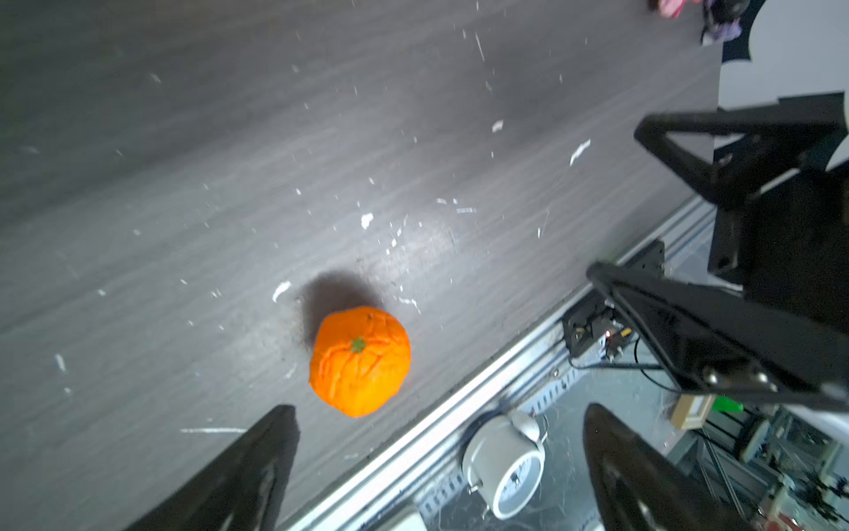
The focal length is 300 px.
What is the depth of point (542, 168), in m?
0.290
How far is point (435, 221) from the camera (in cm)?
24.8
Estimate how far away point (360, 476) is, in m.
0.278
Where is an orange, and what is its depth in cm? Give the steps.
Location: (361, 352)
Opposite edges: (313, 351), (407, 372)
Apparent size = √((407 − 313)² + (372 − 351)²) = 96 px
Actual size ≈ 6.0 cm
Distance = focal length × actual size / apparent size = 300 × 6.0 / 96 = 18.8 cm
